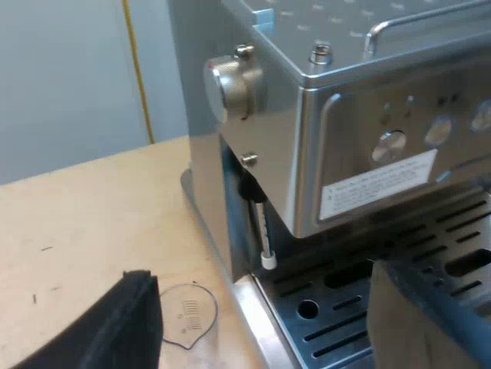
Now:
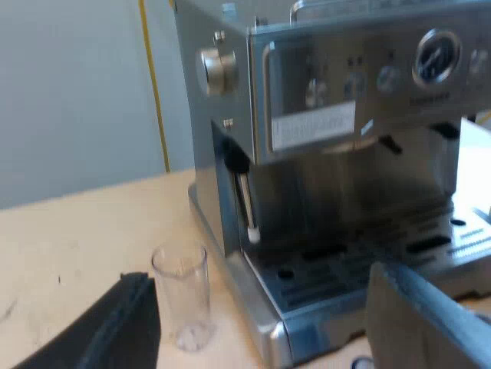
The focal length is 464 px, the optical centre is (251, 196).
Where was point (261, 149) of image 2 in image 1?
[305, 221]
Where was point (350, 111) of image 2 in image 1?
[427, 161]
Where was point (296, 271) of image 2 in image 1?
[320, 304]
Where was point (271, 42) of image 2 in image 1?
[338, 94]
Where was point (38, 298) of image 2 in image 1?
[10, 324]
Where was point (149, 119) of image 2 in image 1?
[124, 66]
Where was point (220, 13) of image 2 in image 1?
[246, 19]
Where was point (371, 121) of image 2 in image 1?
[449, 169]
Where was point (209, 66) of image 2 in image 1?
[226, 86]
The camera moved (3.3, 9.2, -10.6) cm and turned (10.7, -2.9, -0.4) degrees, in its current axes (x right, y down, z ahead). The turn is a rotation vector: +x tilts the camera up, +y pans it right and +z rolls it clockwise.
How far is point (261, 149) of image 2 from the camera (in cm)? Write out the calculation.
In image 1: (305, 221)
Lens distortion: small
Corrected for the turn = (305, 221) rotated by (-10.7, 2.9, 0.4) degrees = (330, 311)
Parallax in y = 311 - 149 = 162 px
Pixels from centre = 311 - 196 = 115 px
Depth = (focal length * move down - pixels from centre * move ahead) / parallax = (464 * 9.2 - 115 * (-10.6)) / 162 = (4268.8 - (-1219)) / 162 = 5487.8 / 162 = 33.9 cm
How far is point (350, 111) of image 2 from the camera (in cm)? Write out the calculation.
In image 1: (427, 161)
Lens distortion: small
Corrected for the turn = (427, 161) rotated by (-10.7, 2.9, 0.4) degrees = (455, 249)
Parallax in y = 249 - 111 = 138 px
Pixels from centre = 249 - 196 = 53 px
Depth = (focal length * move down - pixels from centre * move ahead) / parallax = (464 * 9.2 - 53 * (-10.6)) / 138 = (4268.8 - (-561.8)) / 138 = 4830.6 / 138 = 35.0 cm
